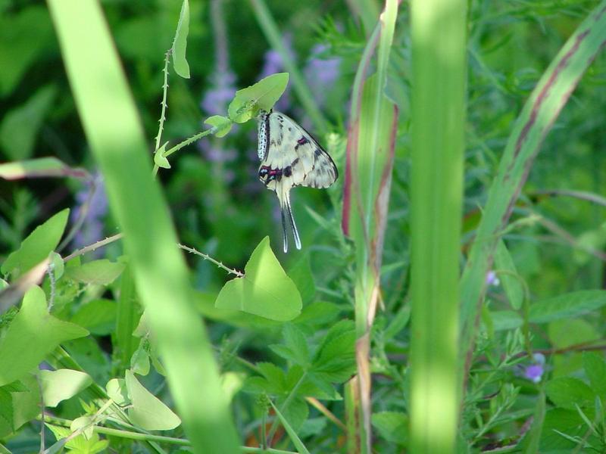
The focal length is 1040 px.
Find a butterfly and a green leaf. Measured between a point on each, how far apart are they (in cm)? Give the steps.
Butterfly: pixel (290, 163), depth ≈ 43.5 cm
Green leaf: pixel (262, 288), depth ≈ 37.5 cm
Gap in the image plane ≈ 4.9 cm
Depth gap = 43.5 − 37.5 = 6.0 cm
Distance = √(gap in the image plane² + depth gap²) = √(4.9² + 6.0²) = 7.7 cm
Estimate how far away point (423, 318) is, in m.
0.341
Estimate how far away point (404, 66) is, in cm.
56.7
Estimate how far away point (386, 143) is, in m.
0.414
